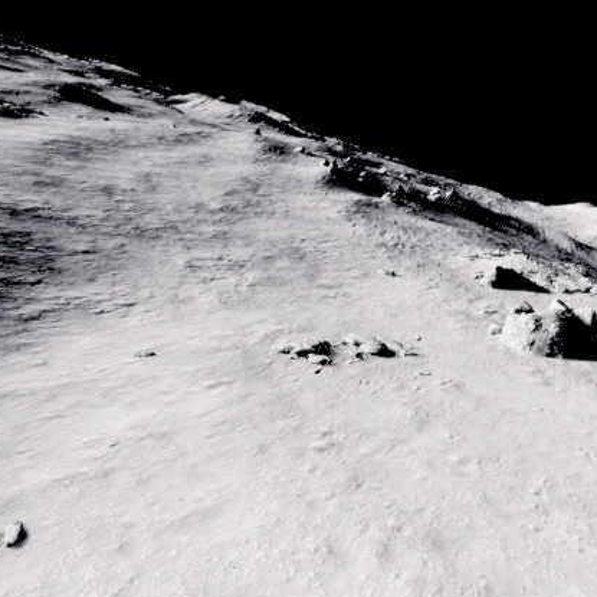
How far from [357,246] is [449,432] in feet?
142

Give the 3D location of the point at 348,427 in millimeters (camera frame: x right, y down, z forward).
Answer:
(1611, 4103, 15456)

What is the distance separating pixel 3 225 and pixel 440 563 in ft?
122

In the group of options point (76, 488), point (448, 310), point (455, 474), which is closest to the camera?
point (76, 488)

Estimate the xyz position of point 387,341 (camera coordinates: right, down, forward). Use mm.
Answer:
(4689, 2167, 24795)

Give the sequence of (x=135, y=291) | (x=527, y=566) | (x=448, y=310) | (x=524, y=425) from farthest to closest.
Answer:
1. (x=448, y=310)
2. (x=135, y=291)
3. (x=524, y=425)
4. (x=527, y=566)

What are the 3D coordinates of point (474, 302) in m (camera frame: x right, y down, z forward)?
(14.70, 0.19, 39.18)

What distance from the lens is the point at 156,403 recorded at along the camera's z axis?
16.6 metres

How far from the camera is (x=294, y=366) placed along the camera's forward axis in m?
21.0

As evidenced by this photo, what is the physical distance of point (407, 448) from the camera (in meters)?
14.2

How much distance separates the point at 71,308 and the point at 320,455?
18.2 m

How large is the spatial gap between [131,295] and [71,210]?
67.8 feet

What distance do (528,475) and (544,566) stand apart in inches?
131

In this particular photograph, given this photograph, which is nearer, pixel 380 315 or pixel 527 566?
pixel 527 566

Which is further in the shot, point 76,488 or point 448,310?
point 448,310

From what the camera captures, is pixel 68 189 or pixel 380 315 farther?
pixel 68 189

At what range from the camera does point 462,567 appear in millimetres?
9668

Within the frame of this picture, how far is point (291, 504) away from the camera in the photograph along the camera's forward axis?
11.6m

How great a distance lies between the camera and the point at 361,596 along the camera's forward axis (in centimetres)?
898

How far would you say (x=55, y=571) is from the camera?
9.35 metres

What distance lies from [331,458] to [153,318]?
53.7ft

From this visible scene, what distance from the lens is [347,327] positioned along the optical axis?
2796cm

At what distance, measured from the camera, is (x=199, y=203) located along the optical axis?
6269 cm
